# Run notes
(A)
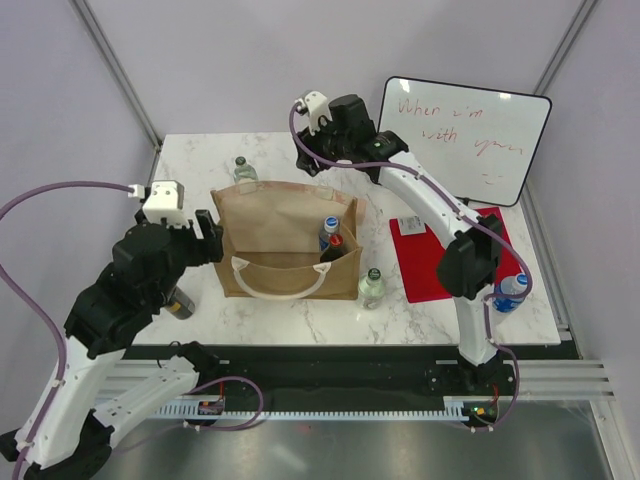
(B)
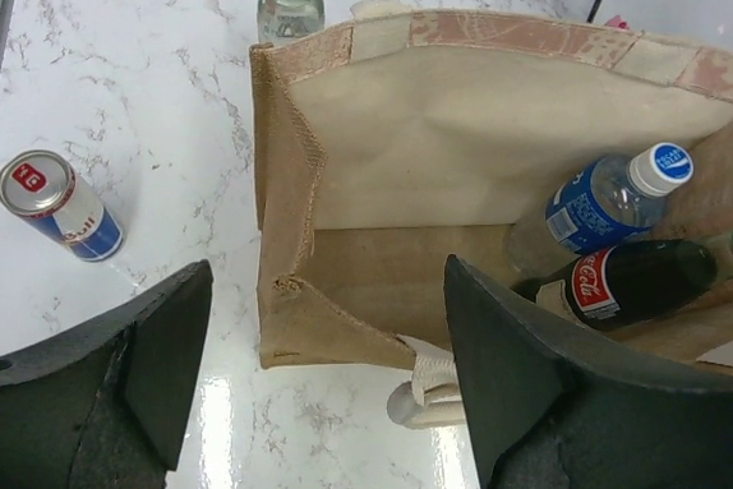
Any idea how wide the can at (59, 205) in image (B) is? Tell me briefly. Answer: Approximately 0.049 m.
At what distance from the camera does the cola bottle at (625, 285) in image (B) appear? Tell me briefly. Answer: Maybe 0.335 m.
